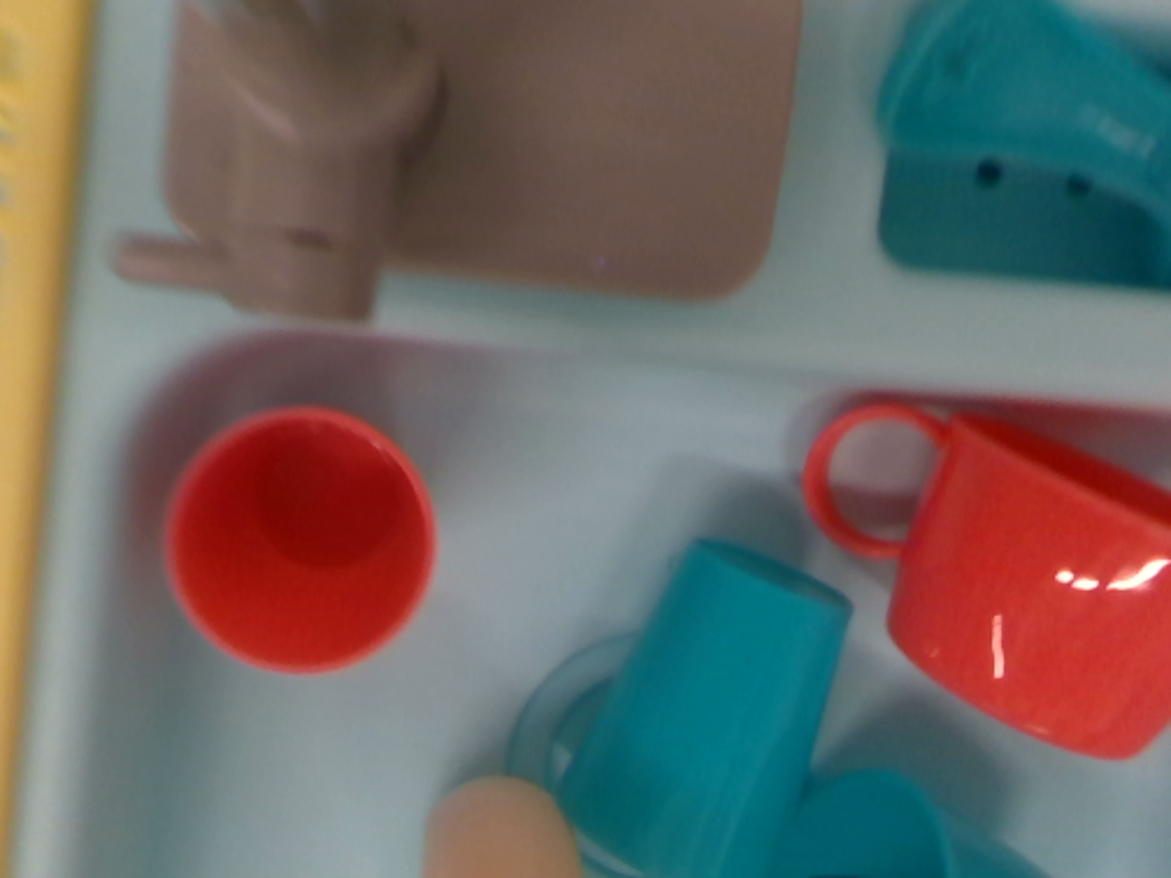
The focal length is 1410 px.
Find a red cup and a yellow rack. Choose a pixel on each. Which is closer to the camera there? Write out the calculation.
Red cup: at (1035, 556), depth ≈ 22.8 cm
Yellow rack: at (5, 54), depth ≈ 20.3 cm
Depths: 20.3 < 22.8
Closer to the camera: yellow rack
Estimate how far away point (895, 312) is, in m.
0.206
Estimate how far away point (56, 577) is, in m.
0.207
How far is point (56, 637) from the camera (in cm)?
20.9
